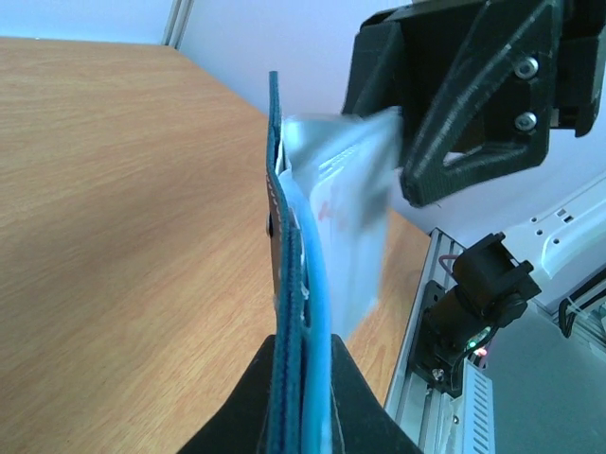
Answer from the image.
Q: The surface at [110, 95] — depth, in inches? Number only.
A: 21.8
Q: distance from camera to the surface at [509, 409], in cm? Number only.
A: 45.6
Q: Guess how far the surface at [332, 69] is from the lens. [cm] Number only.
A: 72.4
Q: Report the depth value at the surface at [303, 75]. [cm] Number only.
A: 75.0
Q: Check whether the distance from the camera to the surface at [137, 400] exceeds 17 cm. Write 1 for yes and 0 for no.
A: 1
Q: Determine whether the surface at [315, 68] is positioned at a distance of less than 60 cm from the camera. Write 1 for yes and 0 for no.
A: 0
